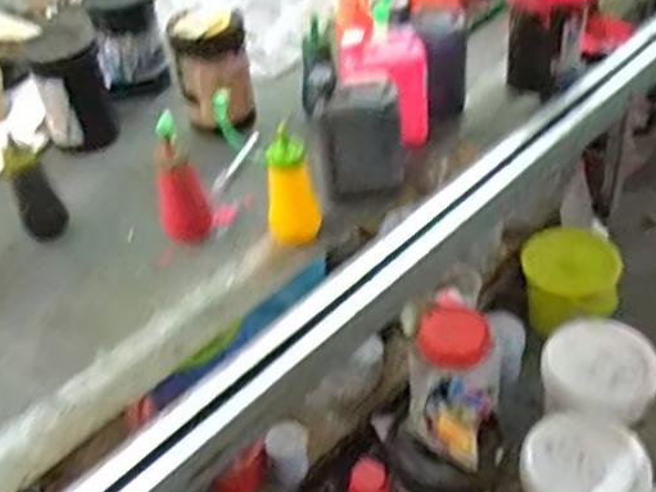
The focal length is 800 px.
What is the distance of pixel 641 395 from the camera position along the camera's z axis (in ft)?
4.84

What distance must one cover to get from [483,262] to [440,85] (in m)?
0.66

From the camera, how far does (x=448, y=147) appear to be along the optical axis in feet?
3.67

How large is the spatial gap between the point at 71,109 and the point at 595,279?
1.07m

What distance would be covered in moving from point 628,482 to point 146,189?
903 millimetres

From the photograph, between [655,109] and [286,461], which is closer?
[286,461]

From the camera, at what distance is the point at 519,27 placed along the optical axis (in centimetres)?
111.7

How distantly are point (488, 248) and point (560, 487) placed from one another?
527 millimetres

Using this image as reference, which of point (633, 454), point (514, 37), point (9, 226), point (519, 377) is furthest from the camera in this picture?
point (519, 377)

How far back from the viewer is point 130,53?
1232 mm

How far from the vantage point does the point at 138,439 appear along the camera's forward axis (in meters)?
0.74

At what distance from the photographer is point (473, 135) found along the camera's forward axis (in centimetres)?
113.9

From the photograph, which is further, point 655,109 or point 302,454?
point 655,109

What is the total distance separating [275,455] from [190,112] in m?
0.62

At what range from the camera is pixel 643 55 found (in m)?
1.16

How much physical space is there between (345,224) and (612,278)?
82.2cm

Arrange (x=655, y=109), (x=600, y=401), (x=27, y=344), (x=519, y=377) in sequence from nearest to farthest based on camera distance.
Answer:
(x=27, y=344) → (x=600, y=401) → (x=519, y=377) → (x=655, y=109)

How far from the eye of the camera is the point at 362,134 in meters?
0.97

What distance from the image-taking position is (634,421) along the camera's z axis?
1.49m

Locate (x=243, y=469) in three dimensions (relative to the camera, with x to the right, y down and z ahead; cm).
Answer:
(-14.4, 38.0, 134.7)

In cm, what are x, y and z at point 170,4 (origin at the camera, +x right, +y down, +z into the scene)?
(-24.2, -37.0, 123.2)

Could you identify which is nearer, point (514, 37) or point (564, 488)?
point (514, 37)

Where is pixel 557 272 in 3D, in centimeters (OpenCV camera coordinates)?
(47.1, 5.5, 164.6)
